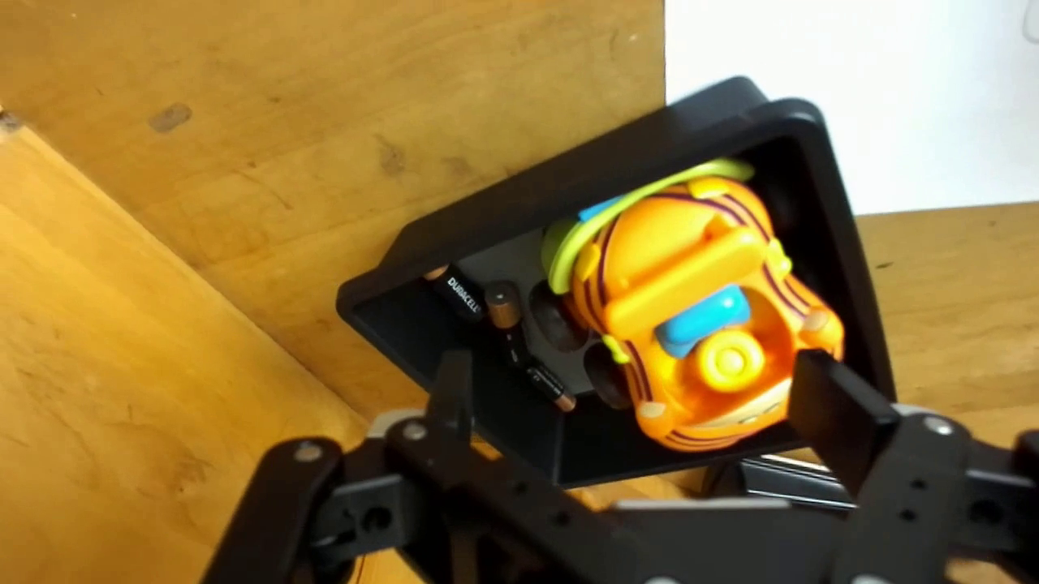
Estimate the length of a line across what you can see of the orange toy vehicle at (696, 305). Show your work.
Physical size ≈ 6.1 cm
Endpoints: (613, 355), (784, 254)
Size in the image = √((784 - 613)² + (355 - 254)²) = 199 px
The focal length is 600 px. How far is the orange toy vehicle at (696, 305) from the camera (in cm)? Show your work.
Depth = focal length × physical size / size in the image = 600 × 6.1 / 199 = 18.4 cm
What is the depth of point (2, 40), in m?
0.206
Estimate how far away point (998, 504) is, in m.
0.113
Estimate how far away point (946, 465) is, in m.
0.098
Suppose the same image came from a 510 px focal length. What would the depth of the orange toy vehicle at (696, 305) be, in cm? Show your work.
Depth = focal length × physical size / size in the image = 510 × 6.1 / 199 = 15.6 cm
